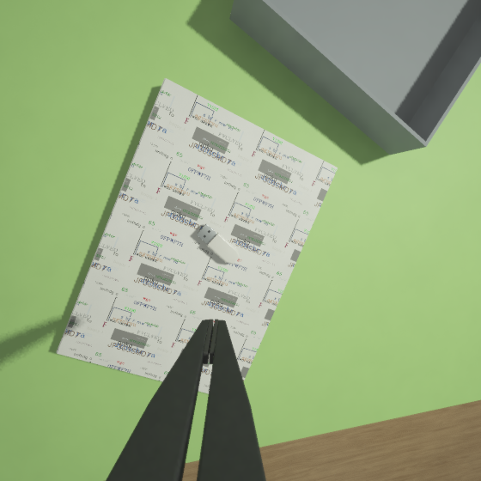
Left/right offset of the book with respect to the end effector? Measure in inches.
1.9 to the left
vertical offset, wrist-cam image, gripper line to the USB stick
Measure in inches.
0.3 up
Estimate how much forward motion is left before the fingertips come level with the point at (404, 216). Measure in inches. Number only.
6.5
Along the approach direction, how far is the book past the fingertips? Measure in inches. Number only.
4.1
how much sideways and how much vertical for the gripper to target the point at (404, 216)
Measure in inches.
7.1 to the right, 0.8 up
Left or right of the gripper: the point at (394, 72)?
right
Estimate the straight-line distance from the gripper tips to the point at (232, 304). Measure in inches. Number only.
4.7
